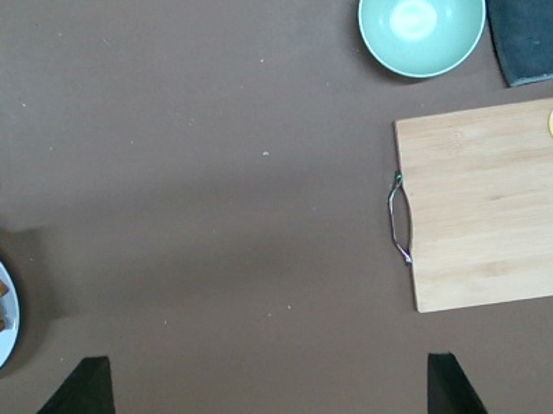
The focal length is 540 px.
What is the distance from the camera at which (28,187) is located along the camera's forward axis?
662mm

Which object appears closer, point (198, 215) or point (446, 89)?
point (446, 89)

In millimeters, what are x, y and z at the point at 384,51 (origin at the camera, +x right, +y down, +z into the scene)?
(120, -172, 578)

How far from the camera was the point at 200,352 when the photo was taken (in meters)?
0.695

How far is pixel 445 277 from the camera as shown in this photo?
0.645m

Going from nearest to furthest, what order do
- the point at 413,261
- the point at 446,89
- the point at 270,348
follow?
1. the point at 446,89
2. the point at 413,261
3. the point at 270,348

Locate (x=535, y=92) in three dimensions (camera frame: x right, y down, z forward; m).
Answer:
(0.301, -0.133, 0.596)

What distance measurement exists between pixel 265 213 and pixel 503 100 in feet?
1.018

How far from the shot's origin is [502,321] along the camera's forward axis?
2.162 feet

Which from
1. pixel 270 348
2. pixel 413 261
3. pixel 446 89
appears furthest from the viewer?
pixel 270 348

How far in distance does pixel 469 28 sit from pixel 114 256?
1.617 feet

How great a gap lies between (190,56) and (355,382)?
45.1cm

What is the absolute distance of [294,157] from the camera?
0.632 metres

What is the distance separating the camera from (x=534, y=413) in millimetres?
684

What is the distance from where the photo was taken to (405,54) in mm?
584

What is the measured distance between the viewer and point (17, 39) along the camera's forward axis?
2.042 feet

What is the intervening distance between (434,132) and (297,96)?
0.540 feet

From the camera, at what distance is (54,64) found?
626mm

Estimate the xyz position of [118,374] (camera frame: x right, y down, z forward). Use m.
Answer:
(-0.200, 0.213, 0.710)

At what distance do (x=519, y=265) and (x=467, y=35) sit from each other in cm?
28.1

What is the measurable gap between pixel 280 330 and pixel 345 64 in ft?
1.097

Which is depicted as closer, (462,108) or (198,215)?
(462,108)

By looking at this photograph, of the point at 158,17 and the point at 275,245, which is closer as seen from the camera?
the point at 158,17
